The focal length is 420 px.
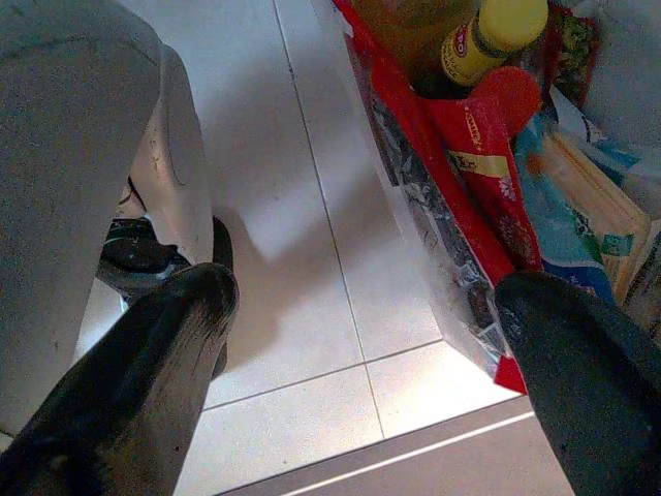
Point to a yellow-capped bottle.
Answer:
(494,31)

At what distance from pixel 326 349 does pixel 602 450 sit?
534mm

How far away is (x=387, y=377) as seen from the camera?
23.73 inches

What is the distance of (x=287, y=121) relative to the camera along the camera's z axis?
549 mm

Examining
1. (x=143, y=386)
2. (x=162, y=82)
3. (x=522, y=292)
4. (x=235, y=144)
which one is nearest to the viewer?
(x=143, y=386)

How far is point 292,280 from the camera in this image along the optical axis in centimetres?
57.6

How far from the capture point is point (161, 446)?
65 mm

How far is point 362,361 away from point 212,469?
0.257 meters

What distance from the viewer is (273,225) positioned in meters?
0.565

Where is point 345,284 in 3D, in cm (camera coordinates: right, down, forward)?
(2.0, 5.7, 58.4)

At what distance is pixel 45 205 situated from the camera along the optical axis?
109mm

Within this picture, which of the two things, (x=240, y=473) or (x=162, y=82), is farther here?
(x=240, y=473)

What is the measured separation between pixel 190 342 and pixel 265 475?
60.0cm

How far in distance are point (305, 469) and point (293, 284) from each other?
0.268 meters

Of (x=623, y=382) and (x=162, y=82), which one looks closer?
(x=623, y=382)

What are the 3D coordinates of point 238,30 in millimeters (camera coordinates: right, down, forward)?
(-118, -270, 530)

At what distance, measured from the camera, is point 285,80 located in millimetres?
542

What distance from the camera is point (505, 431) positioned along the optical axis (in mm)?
639
